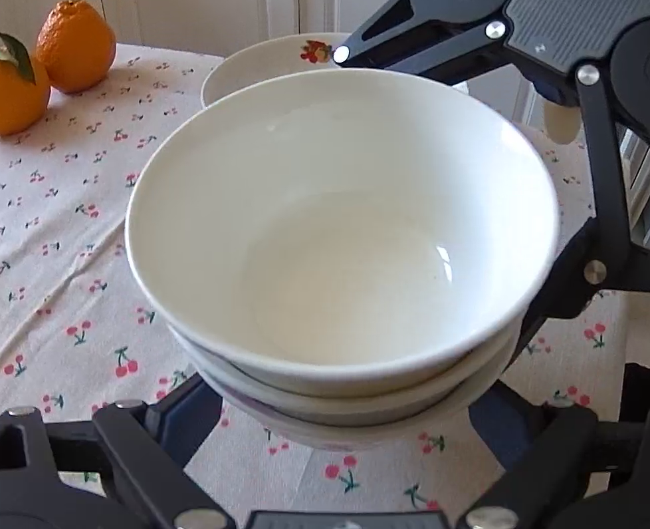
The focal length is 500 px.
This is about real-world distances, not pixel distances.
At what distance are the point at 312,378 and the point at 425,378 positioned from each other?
0.079 feet

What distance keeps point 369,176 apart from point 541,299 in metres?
0.068

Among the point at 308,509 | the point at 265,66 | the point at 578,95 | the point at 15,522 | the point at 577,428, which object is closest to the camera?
the point at 15,522

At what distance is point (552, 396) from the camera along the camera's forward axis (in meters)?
0.211

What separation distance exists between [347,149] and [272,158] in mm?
25

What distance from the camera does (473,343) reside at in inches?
3.52

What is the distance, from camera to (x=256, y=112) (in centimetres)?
15.1

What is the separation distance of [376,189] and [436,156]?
0.023 m

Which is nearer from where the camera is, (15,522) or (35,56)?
(15,522)

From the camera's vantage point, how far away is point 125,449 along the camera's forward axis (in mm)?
81

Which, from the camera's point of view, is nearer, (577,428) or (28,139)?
(577,428)

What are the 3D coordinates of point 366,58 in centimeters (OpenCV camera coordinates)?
(1.6, -8.4, 19.0)

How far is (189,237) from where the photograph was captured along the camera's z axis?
0.442ft

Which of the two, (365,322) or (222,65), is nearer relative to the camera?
(365,322)

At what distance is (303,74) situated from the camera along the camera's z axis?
0.496 ft

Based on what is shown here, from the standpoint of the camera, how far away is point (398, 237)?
0.158 metres

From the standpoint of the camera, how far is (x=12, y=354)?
0.229 metres

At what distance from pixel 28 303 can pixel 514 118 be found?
95.3 centimetres

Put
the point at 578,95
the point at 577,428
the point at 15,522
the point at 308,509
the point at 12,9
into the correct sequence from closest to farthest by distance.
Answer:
the point at 15,522
the point at 577,428
the point at 578,95
the point at 308,509
the point at 12,9

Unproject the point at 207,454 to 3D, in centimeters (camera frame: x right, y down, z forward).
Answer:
(-5.1, 8.2, 19.9)

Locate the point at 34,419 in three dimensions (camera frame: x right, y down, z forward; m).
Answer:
(-0.060, 0.032, 0.087)

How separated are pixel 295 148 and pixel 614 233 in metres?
0.103

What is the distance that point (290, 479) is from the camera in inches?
7.54
